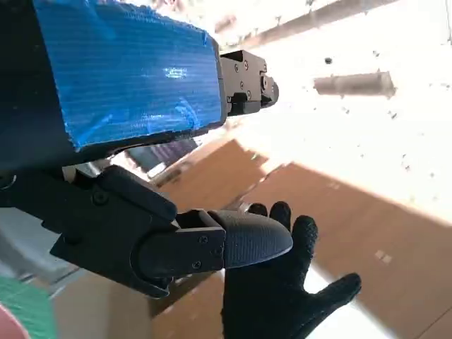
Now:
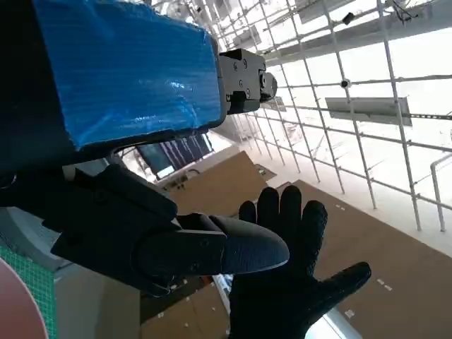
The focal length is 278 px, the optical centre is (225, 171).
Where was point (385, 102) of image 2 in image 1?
[368, 78]
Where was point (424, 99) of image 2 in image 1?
[407, 70]
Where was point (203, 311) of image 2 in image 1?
[209, 301]
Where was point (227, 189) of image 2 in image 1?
[220, 179]
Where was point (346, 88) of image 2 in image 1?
[330, 65]
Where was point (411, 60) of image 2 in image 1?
[391, 32]
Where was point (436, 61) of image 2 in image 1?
[416, 31]
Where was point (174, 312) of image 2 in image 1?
[180, 305]
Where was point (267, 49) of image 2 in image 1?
[247, 34]
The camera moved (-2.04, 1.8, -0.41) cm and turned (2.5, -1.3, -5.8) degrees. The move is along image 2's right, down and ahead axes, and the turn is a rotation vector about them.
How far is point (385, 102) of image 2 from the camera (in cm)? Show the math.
In image 1: (368, 78)
Lens distortion: small
Without the rotation = (368, 78) rotated by (-2.5, 1.3, 5.8) degrees = (382, 105)
Parallax in x = 382 - 385 = -3 px, too small to triangulate
Estimated depth ≈ 269.4 cm
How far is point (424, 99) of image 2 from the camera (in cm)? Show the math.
In image 1: (407, 70)
Lens distortion: small
Without the rotation = (407, 70) rotated by (-2.5, 1.3, 5.8) degrees = (422, 101)
Parallax in x = 422 - 424 = -2 px, too small to triangulate
Estimated depth ≈ 233.6 cm
